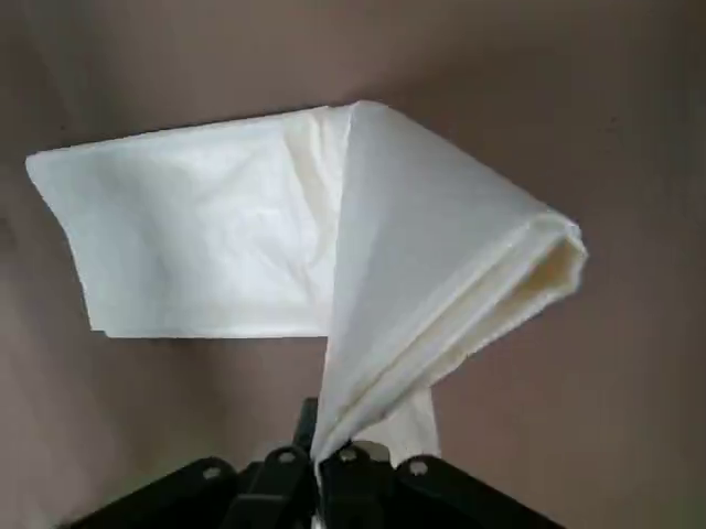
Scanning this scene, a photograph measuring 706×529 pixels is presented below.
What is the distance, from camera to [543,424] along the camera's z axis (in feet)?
1.553

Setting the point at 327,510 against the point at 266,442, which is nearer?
the point at 327,510

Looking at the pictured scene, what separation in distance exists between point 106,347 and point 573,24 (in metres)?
0.649

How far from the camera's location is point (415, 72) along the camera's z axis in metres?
0.383

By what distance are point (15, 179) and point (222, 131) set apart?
29.5cm

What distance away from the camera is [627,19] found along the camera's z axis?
0.337 meters

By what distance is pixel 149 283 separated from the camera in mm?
524

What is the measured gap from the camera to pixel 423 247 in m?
0.131

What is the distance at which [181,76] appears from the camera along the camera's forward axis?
1.415 feet

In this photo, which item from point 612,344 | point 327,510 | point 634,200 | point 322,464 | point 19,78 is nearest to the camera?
point 327,510

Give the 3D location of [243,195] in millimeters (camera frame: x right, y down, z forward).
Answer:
(-119, -76, 455)

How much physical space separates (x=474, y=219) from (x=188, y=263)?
1.453 ft

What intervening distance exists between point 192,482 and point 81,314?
0.577m

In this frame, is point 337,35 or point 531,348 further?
point 531,348

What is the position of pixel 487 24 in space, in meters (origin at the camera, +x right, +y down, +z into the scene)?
(0.112, -0.205, 0.359)

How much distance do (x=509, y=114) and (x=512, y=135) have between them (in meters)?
0.018

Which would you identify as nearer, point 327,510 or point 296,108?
point 327,510

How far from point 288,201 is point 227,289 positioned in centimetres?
13.6

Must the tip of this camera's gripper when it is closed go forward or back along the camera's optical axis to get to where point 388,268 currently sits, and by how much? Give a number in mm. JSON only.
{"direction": "back", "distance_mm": 19}

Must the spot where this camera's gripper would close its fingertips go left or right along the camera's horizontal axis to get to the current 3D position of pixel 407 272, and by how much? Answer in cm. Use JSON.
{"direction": "right", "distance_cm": 2.5}

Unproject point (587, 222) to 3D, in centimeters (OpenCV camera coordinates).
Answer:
(21.5, -4.1, 39.2)

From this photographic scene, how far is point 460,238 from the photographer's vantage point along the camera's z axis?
12.3 cm

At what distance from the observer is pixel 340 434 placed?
12.1 centimetres

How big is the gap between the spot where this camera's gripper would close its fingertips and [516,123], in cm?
32.6

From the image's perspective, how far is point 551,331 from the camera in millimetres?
435

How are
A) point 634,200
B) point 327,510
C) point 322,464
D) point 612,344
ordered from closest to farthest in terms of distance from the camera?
point 327,510, point 322,464, point 634,200, point 612,344

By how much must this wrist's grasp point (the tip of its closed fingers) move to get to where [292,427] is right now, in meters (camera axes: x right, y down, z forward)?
(-0.072, 0.155, 0.400)
